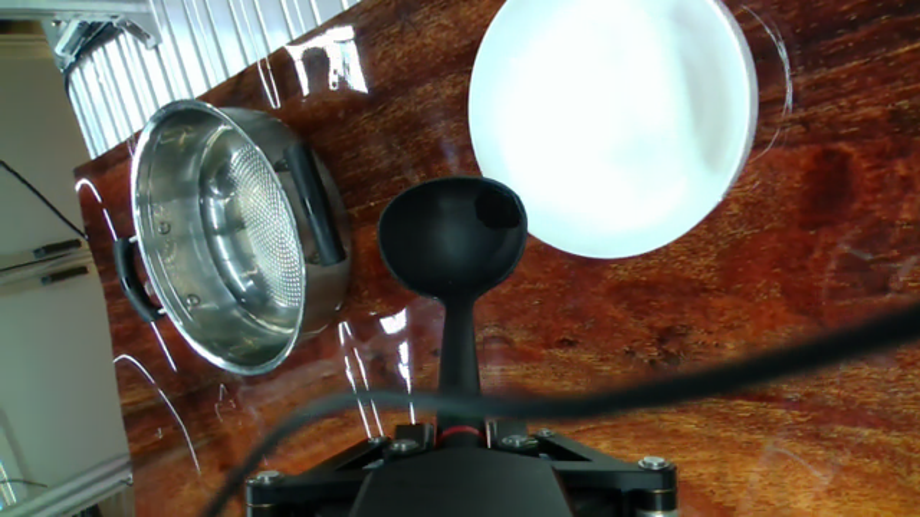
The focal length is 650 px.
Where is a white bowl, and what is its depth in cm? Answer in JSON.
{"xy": [617, 117], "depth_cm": 46.8}
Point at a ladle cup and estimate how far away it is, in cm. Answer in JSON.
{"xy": [449, 236], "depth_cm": 31.6}
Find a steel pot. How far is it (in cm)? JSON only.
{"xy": [223, 229], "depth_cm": 77.1}
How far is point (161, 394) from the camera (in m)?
1.00
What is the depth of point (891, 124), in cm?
38.5
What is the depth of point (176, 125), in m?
0.68
